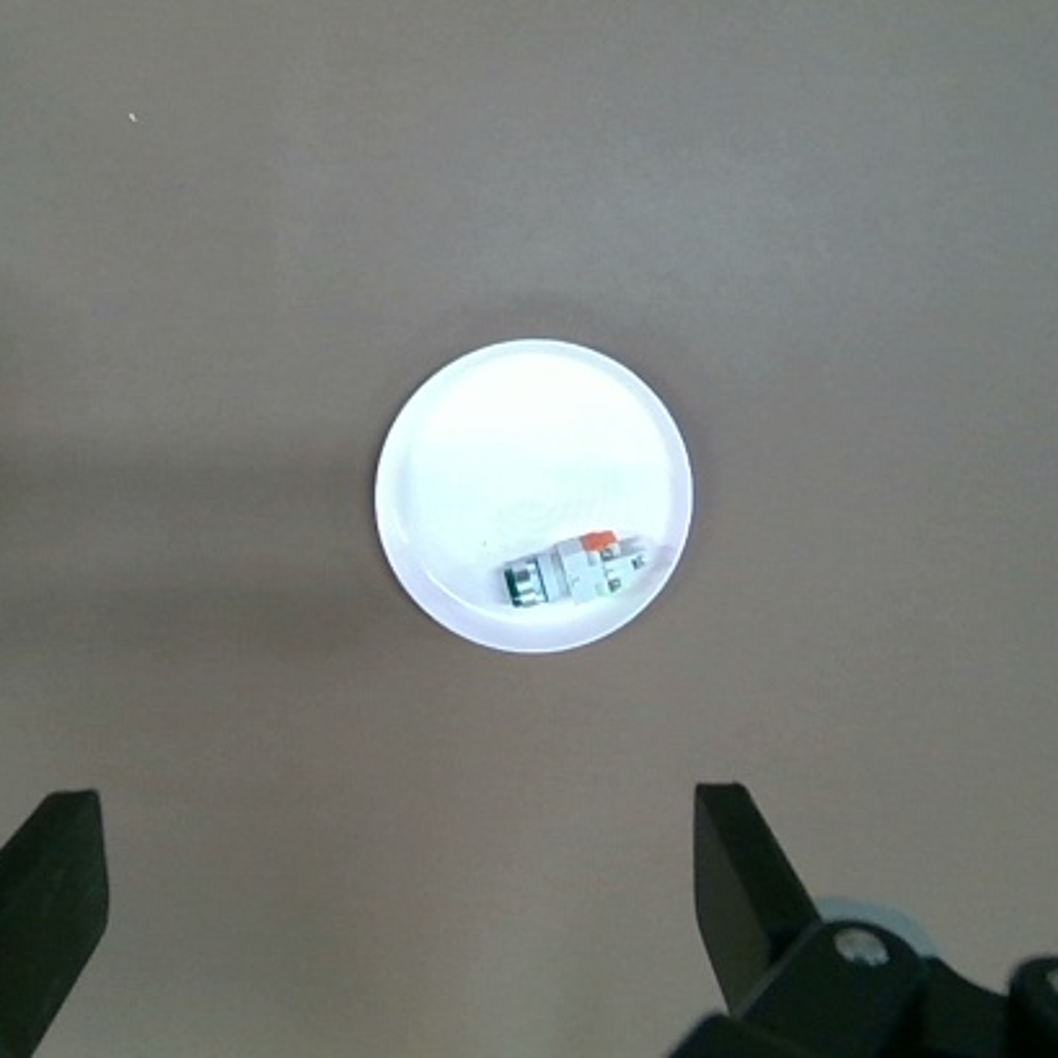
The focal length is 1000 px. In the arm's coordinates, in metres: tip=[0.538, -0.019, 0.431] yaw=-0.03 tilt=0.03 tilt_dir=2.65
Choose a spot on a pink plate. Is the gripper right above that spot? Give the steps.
Pink plate: pixel (513, 438)
Spot straight below the gripper: (463, 468)
Gap right in the image ≈ 0.030 m
Gap up in the image ≈ 0.017 m
Image right, in the arm's axes = (cos(yaw), sin(yaw)) = (cos(-0.03), sin(-0.03)) = (1.000, -0.030)
Image up, in the arm's axes = (-sin(yaw), cos(yaw)) = (0.030, 1.000)
Move = gap right × image right + gap up × image up = 0.030 × (1.000, -0.030) + 0.017 × (0.030, 1.000) = (0.031, 0.016) m
Goal = tip + move = (0.538, -0.019) + (0.031, 0.016) = (0.569, -0.003) m
Distance to move = √(0.031² + 0.016²) = 0.035 m
Lined up (within 0.02 m)? 0.035 ≥ 0.02, so no
